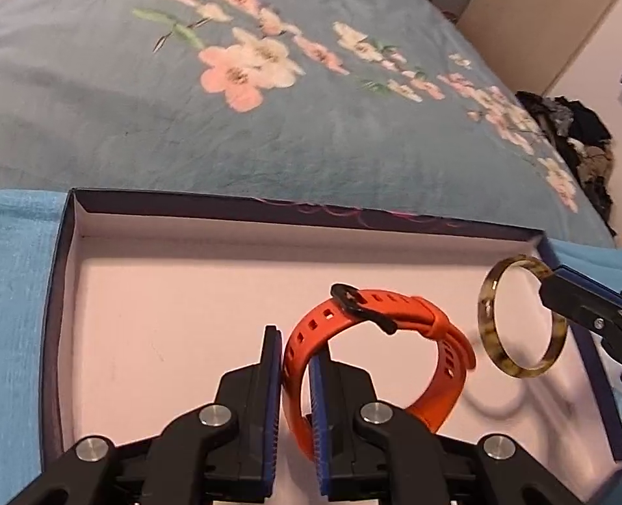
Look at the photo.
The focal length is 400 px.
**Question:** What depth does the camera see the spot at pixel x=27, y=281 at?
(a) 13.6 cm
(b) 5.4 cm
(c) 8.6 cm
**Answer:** (a)

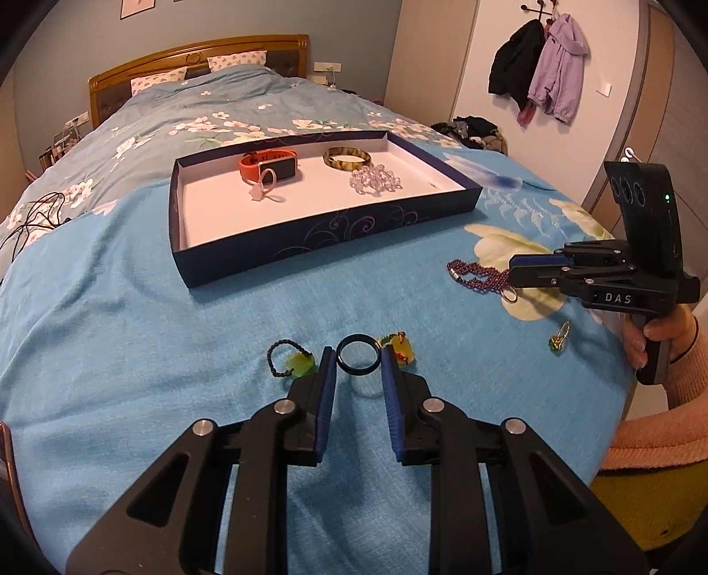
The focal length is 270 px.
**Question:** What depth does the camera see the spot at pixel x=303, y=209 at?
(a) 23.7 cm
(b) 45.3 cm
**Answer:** (a)

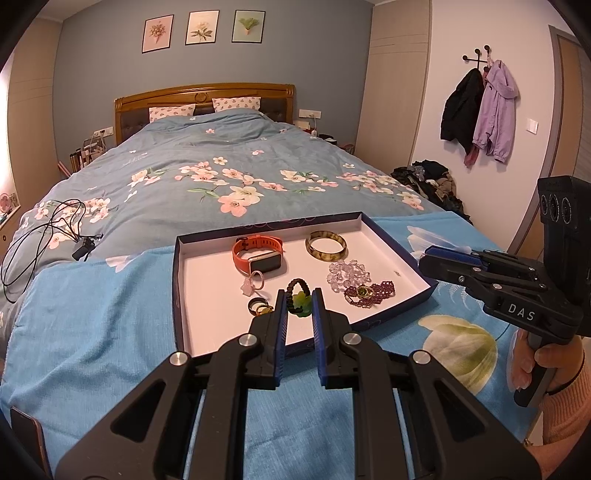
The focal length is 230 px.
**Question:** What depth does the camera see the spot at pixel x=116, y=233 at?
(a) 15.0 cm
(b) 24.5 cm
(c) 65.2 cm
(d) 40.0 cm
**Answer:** (d)

